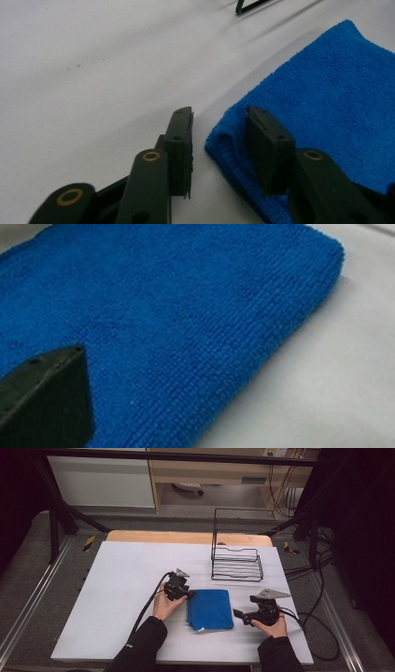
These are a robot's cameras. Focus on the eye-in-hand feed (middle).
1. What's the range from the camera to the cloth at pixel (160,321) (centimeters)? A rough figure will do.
Its depth is about 17 centimeters.
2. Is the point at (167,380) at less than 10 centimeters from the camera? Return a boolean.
false
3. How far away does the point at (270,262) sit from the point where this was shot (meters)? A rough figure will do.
Estimated at 0.17 meters.
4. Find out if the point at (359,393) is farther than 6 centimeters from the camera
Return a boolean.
true
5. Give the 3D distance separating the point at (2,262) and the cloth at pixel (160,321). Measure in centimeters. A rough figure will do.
About 11 centimeters apart.
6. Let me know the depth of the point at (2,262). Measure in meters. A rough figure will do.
0.23 meters.
